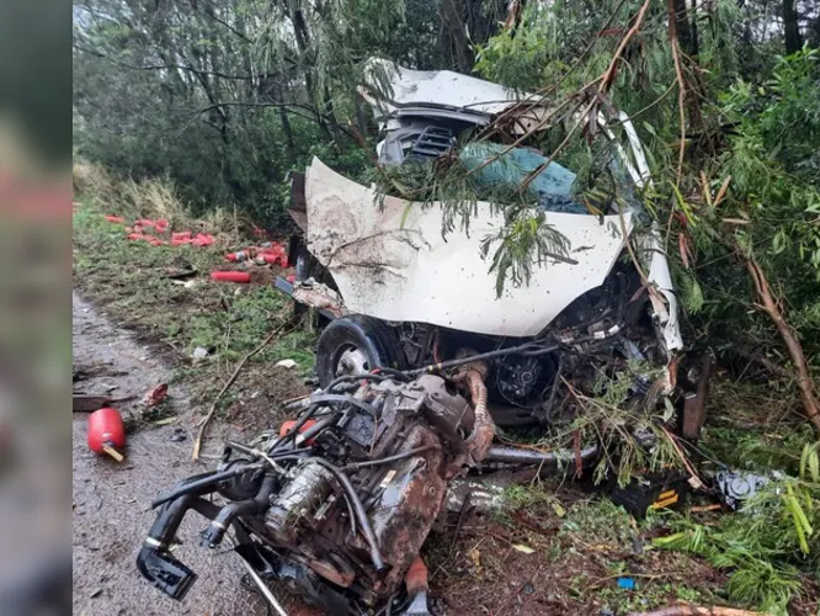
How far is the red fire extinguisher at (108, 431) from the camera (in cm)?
369.7
